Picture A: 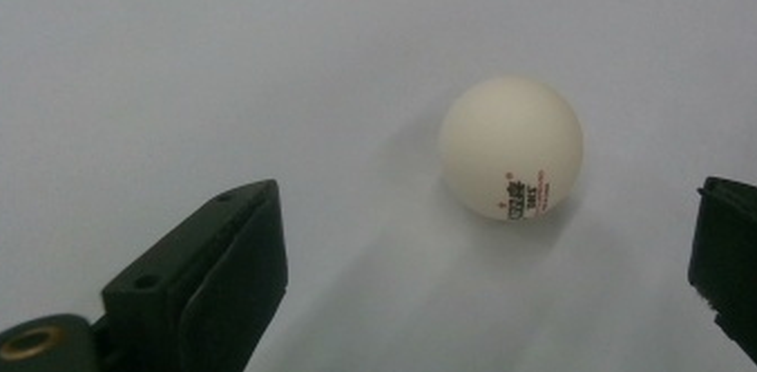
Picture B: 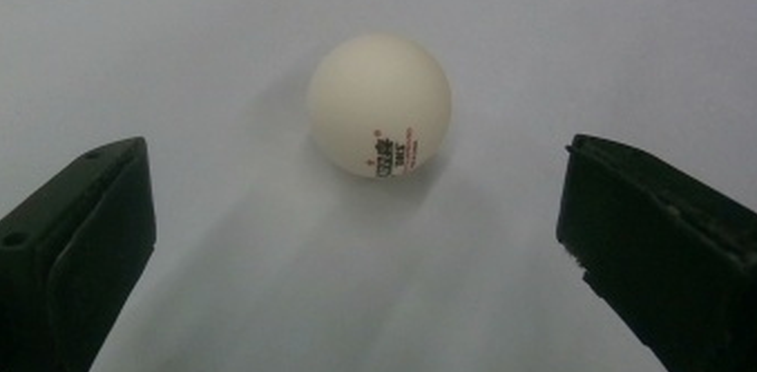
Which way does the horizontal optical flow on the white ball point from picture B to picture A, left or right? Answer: right
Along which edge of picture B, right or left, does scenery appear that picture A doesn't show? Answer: right
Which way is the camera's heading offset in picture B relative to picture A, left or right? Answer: right
